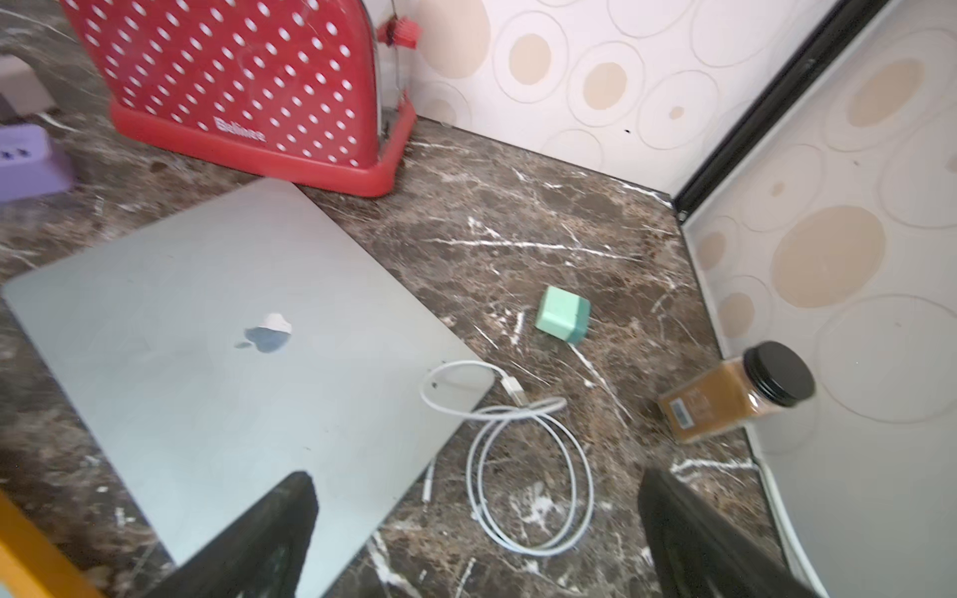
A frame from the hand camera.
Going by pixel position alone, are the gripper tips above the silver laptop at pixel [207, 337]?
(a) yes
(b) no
b
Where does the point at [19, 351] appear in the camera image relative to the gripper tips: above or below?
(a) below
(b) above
b
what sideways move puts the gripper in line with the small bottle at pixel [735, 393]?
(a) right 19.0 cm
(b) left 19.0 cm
a
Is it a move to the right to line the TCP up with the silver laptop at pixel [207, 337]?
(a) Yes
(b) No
b
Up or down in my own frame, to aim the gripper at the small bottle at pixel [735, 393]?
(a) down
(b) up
a
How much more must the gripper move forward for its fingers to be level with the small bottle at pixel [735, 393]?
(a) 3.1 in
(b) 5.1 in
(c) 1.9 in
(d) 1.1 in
b
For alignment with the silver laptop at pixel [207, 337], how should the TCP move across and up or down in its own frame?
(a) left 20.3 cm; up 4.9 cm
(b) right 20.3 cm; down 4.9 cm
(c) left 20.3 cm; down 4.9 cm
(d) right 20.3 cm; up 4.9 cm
c
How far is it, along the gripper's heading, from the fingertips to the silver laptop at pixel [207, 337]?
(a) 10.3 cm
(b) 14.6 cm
b
